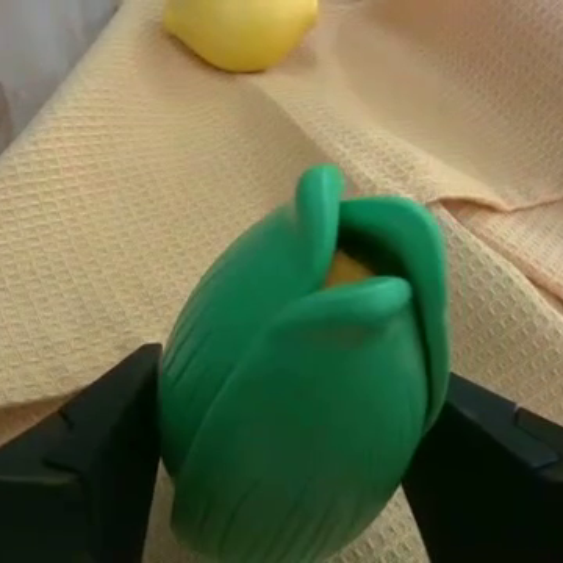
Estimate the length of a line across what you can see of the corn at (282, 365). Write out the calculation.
Physical size ≈ 4.1 cm
Edge pixels: (180, 314), (422, 435)
Size in pixels = √((422 − 180)² + (435 − 314)²) = 271 px
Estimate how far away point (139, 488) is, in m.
0.085
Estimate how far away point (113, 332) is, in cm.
14.1
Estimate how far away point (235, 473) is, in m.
0.073
